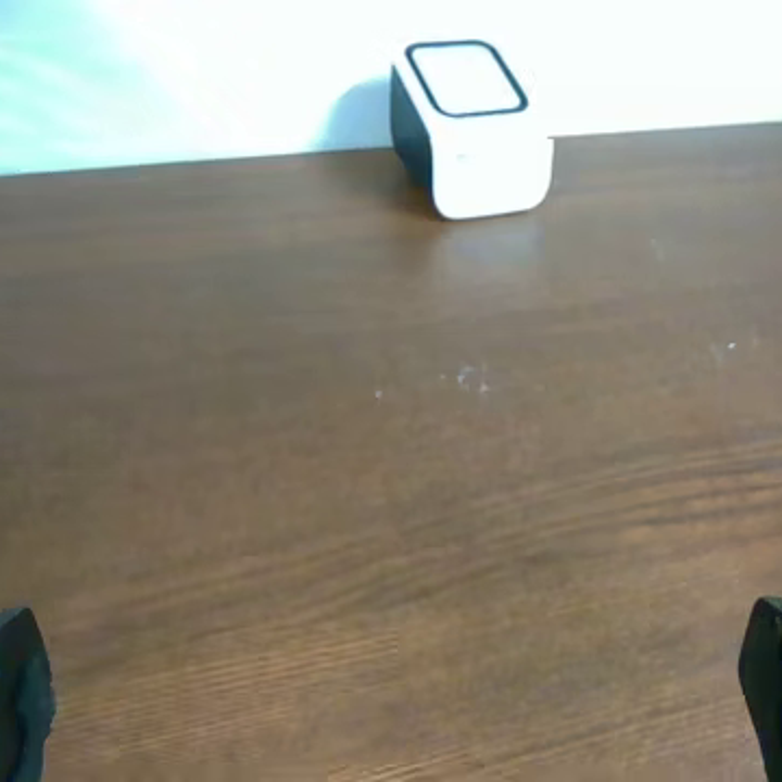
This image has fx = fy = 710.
[request] find the forward offset of the scanner at (468, 127) from the fingertips along the gripper's pointing direction
I need it in mm.
[reply] 423 millimeters
[request] Operator check: the scanner at (468, 127) left or right of TCP?
[reply] Right
[request] What vertical offset, in the gripper frame, lies between the scanner at (468, 127) and the gripper's approach axis? I need it in mm.
[reply] Up 25 millimeters
